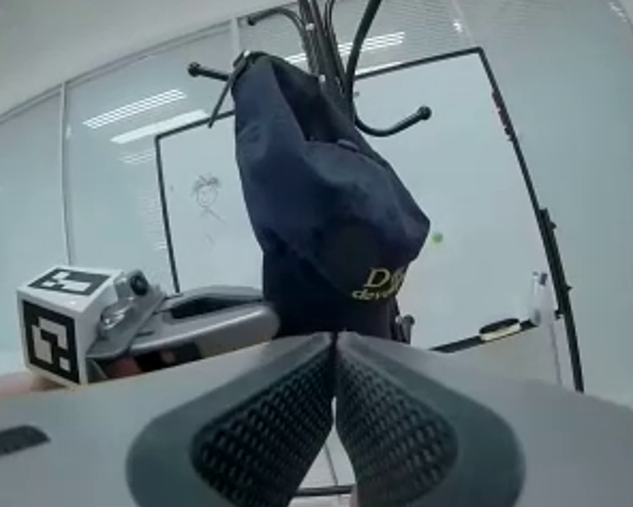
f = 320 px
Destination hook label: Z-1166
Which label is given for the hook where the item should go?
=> Z-1166
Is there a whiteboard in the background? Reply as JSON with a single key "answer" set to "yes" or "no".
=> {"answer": "yes"}
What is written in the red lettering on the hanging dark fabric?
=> The lettering on the fabric is yellow, not red, and only part of it can be read, starting with a "D".
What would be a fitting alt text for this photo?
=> A dark navy fabric item hangs from a black coat rack in front of a whiteboard, seen from behind a gripper's jaws.
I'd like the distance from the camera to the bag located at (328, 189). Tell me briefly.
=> Somewhere near 6.9 inches.
